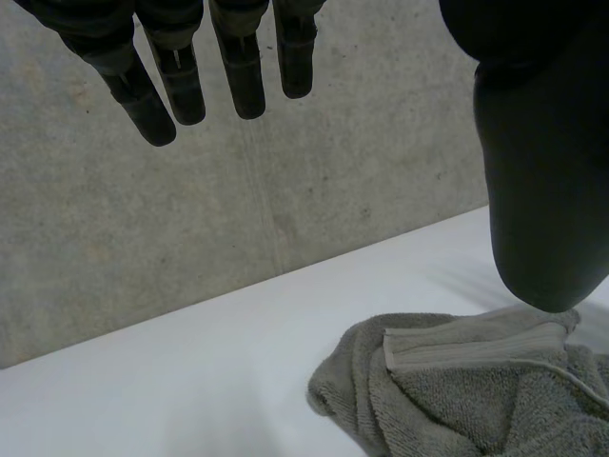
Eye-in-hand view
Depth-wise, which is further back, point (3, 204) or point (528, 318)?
point (3, 204)
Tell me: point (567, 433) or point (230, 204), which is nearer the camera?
point (567, 433)
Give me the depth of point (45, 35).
around 54.8 centimetres
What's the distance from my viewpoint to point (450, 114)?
around 82.9 centimetres
